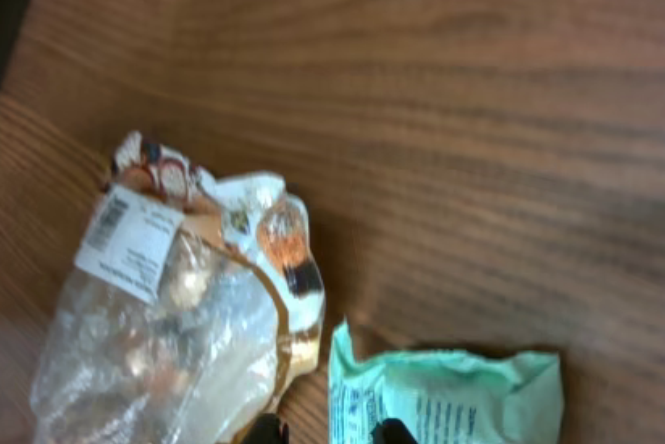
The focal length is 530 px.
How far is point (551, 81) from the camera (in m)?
0.173
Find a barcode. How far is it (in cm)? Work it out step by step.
Pixel: (108, 222)
Opposite edges: (93, 248), (120, 198)
Size in pixels = √((120 - 93)² + (248 - 198)²) = 57 px
True size ≈ 2.5 cm
Depth = focal length × true size / size in pixels = 530 × 2.5 / 57 = 23.2 cm
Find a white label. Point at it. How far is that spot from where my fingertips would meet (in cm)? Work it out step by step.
Where the fingertips would meet: pixel (344, 443), depth ≈ 9.5 cm
White label: pixel (121, 254), depth ≈ 21.9 cm
Forward = object depth - fingertip depth = 21.9 - 9.5 = 12.4 cm
Right of the fingertips ≈ -9.4 cm
Down from the fingertips ≈ -3.3 cm
Total distance = √(forward² + right² + down²) = √(12.4² + (-9.4)² + (-3.3)²) = 15.9 cm
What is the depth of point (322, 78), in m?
0.219
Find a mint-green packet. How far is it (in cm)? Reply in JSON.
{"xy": [476, 406], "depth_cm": 13.9}
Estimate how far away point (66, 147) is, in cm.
30.2
